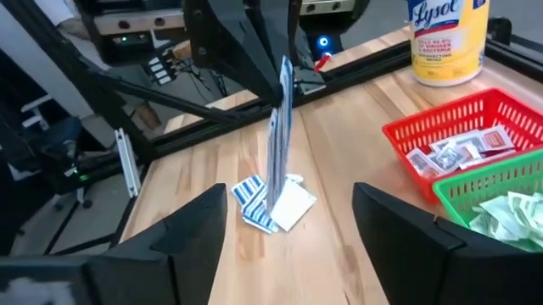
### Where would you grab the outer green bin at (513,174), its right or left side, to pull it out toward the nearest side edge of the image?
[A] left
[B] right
B

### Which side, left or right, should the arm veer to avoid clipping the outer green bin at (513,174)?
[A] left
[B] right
A

